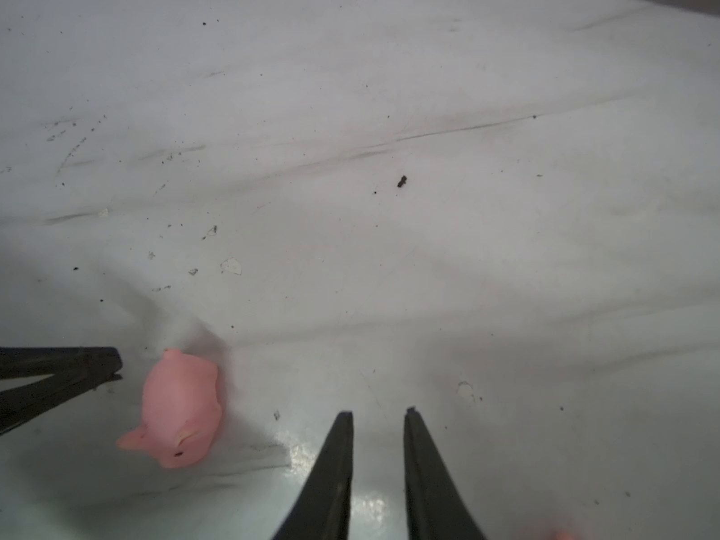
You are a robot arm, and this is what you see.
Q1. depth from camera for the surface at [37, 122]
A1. 21.9 centimetres.

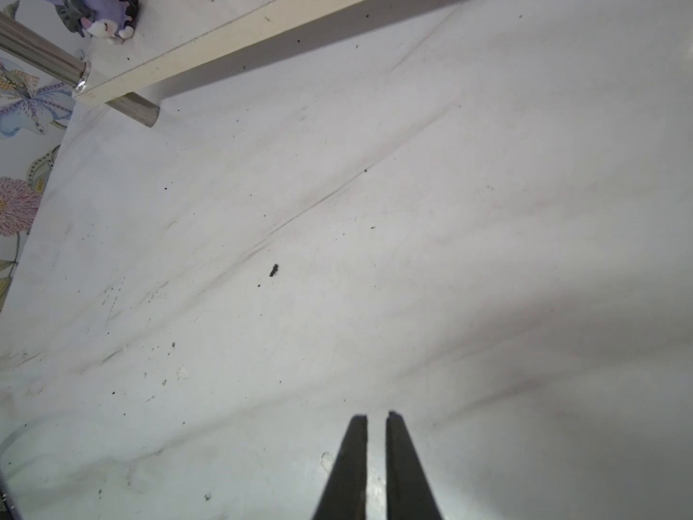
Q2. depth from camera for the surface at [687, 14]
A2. 10.9 centimetres.

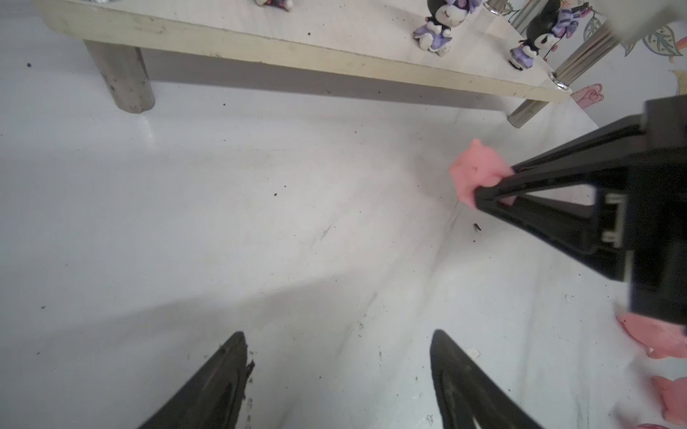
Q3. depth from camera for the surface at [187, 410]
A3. 6.0 centimetres.

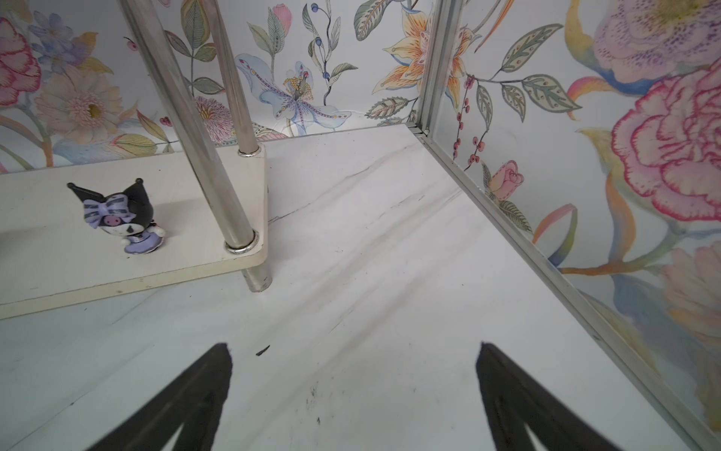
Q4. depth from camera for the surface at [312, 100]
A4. 53.9 centimetres.

